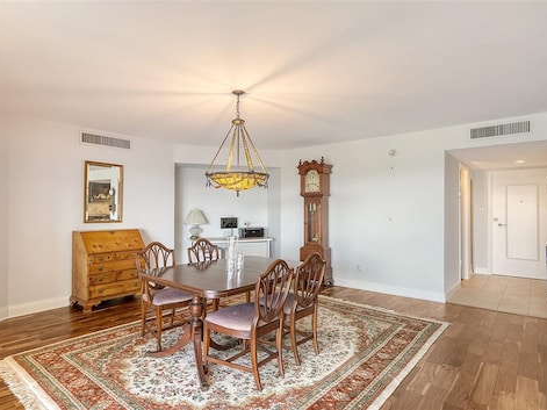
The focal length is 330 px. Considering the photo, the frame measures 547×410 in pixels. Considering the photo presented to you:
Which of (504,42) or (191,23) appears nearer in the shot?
(191,23)

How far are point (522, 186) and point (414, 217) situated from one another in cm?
317

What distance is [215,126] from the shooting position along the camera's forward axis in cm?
444

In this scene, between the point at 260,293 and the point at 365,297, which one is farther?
the point at 365,297

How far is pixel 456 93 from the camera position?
344 cm

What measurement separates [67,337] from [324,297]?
329cm

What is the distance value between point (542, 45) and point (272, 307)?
2.64 meters

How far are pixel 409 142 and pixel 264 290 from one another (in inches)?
148

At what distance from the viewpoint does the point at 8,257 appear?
3683mm

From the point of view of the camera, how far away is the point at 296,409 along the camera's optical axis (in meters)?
2.16

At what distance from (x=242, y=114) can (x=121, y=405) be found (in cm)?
308

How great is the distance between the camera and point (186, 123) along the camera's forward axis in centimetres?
427

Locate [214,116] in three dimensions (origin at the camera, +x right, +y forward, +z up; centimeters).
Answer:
(-73, 398, 107)

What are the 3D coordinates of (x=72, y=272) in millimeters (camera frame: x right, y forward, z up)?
(-2713, 4219, -907)

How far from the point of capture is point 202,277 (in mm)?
2864

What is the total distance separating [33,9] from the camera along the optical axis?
1755 millimetres

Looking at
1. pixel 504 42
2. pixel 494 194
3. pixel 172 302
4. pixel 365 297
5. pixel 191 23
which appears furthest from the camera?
pixel 494 194

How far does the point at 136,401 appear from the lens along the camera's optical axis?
2.14 meters

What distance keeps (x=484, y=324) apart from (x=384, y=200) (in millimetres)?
2095

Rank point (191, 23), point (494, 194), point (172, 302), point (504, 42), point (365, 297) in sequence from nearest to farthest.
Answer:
point (191, 23), point (504, 42), point (172, 302), point (365, 297), point (494, 194)

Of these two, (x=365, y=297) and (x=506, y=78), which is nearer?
(x=506, y=78)

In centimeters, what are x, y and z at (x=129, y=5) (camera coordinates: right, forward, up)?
(-81, 178, 111)

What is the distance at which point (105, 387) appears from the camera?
7.46 feet
